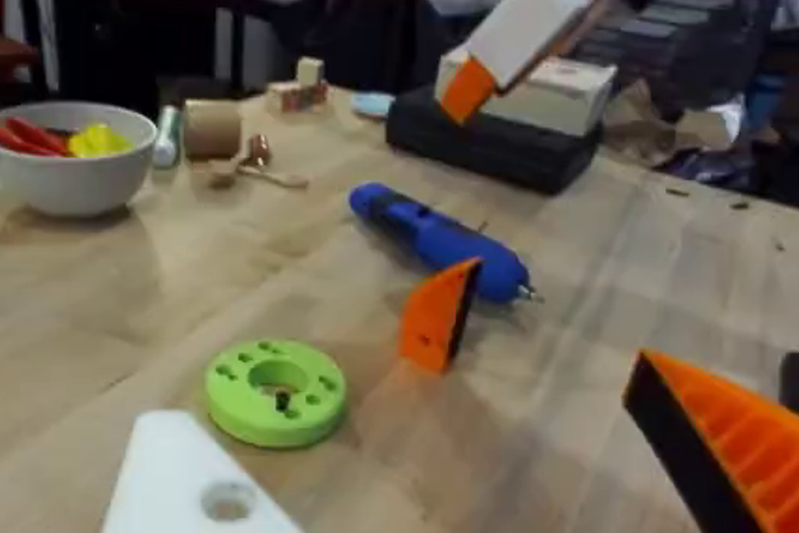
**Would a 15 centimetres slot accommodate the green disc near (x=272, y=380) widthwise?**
yes

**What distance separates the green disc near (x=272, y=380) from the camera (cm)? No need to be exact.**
45 centimetres

